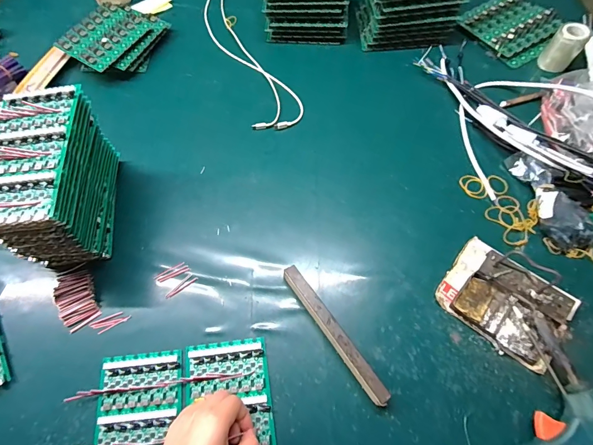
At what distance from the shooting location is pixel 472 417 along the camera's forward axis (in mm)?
414

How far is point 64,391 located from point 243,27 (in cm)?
73.1

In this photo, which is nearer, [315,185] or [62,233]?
[62,233]

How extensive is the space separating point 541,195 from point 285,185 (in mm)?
374

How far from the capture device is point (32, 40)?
0.70 metres

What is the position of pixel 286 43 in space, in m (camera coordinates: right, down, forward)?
(-0.024, -0.365, 0.705)

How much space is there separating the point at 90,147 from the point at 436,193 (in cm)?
51.8

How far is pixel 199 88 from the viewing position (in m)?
0.65

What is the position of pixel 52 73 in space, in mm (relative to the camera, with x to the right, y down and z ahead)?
(-482, -293, 630)

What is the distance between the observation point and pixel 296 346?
0.44 meters

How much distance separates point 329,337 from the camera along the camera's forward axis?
1.421 ft

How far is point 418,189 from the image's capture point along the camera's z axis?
1.852 ft

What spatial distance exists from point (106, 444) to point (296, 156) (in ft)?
1.59

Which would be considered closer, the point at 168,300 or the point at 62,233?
the point at 62,233

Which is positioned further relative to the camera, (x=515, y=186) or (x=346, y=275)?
(x=515, y=186)

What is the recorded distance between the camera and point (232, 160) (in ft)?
1.89

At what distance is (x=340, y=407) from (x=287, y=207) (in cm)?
29.0

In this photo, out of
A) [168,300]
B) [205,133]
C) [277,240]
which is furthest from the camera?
[205,133]

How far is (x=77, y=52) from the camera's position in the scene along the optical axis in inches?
24.14

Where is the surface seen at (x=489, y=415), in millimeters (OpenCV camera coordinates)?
(227, 230, 416)

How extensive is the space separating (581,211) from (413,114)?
28.6 centimetres

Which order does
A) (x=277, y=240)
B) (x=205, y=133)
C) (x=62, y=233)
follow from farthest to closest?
(x=205, y=133) > (x=277, y=240) > (x=62, y=233)

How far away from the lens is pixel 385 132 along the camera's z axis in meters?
0.62
